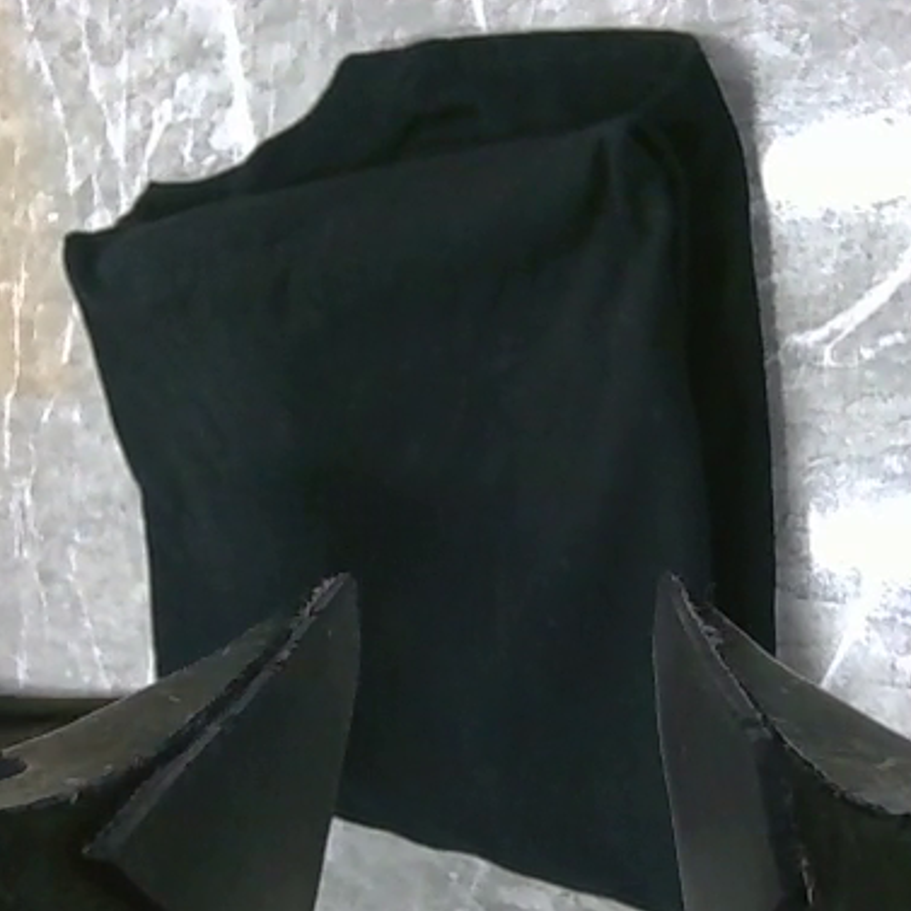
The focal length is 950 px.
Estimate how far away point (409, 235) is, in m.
0.268
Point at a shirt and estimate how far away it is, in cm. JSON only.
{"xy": [448, 317], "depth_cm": 27.4}
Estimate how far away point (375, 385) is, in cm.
29.9
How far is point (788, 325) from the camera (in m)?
0.231
